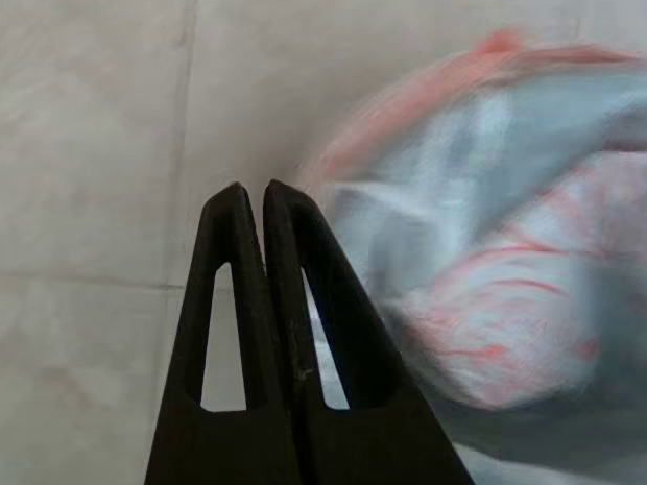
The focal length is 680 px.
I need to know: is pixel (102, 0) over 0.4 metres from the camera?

Yes.

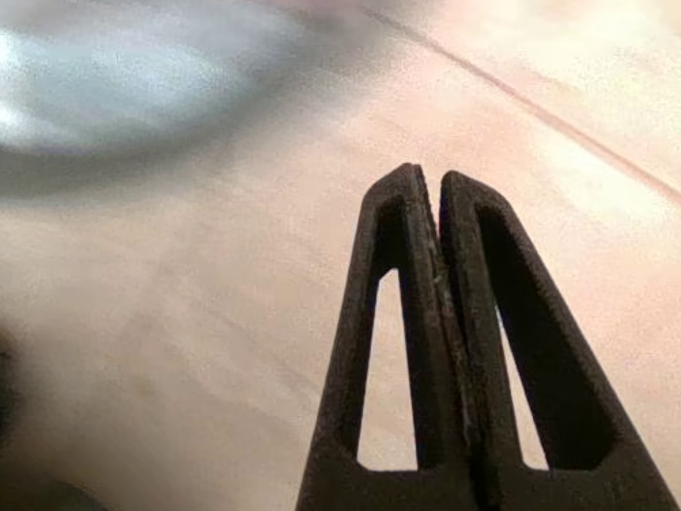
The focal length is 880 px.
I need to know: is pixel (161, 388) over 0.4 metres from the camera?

Yes.

